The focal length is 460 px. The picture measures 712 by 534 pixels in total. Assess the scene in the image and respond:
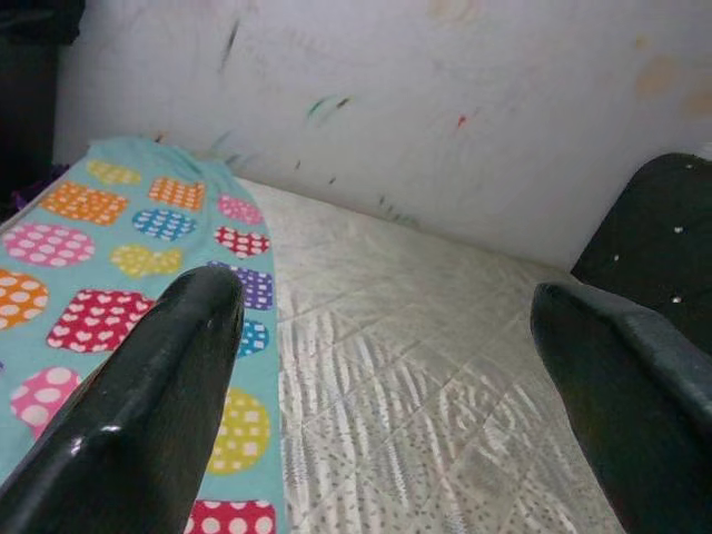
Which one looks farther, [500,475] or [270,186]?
[270,186]

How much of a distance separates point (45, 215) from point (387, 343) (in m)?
0.654

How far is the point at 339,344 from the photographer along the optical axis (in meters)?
0.809

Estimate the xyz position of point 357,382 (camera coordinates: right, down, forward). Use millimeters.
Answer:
(-7, 188, 739)

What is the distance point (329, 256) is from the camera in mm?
1099

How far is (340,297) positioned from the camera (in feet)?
3.133

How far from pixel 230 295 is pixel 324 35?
4.299ft

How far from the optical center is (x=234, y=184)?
47.69 inches

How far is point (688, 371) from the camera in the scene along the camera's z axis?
63 mm

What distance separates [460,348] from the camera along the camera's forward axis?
0.959 m

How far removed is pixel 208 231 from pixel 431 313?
527 mm

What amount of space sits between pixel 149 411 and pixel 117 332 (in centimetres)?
65.9

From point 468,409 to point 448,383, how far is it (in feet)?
0.208

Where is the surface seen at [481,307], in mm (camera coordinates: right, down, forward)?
(311, 106, 1182)

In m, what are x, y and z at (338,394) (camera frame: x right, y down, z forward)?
(-0.035, 0.197, 0.699)

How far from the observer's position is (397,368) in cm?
81.1

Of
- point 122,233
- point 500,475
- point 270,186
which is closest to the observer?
point 500,475

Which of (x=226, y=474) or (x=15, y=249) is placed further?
(x=15, y=249)

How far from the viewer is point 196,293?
0.274 feet

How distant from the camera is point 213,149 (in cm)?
130.9

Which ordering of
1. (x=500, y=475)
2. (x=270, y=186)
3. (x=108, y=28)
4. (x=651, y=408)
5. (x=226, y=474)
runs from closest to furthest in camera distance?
(x=651, y=408) → (x=226, y=474) → (x=500, y=475) → (x=108, y=28) → (x=270, y=186)

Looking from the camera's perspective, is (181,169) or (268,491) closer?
(268,491)

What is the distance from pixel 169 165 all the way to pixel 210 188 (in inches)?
5.03
